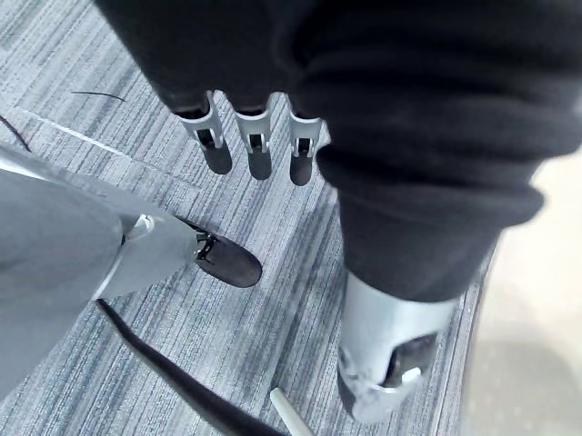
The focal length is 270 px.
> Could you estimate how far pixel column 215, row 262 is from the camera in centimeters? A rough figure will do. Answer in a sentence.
Pixel column 215, row 262 sits about 46 cm away.
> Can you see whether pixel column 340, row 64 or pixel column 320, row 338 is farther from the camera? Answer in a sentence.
It's pixel column 320, row 338.
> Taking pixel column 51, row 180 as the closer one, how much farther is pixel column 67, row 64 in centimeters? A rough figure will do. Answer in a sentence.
Pixel column 67, row 64 is farther by 39 cm.
